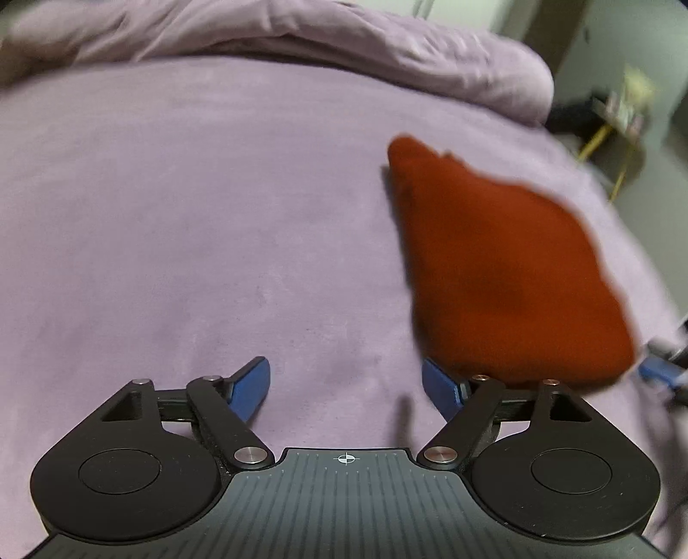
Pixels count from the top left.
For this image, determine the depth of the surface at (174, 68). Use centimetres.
Measured from the camera, the surface at (174, 68) is 46.3 cm away.

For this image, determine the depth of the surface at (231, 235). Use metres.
The depth of the surface at (231, 235) is 0.229 m.

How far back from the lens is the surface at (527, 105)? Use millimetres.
The depth of the surface at (527, 105) is 641 mm.

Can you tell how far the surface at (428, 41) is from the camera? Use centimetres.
From where the picture was taken, the surface at (428, 41) is about 59.4 cm away.

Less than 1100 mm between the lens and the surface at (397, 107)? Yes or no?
Yes.

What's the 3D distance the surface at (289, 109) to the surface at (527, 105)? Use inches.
The vector from the surface at (289, 109) to the surface at (527, 105) has a length of 25.3 in.

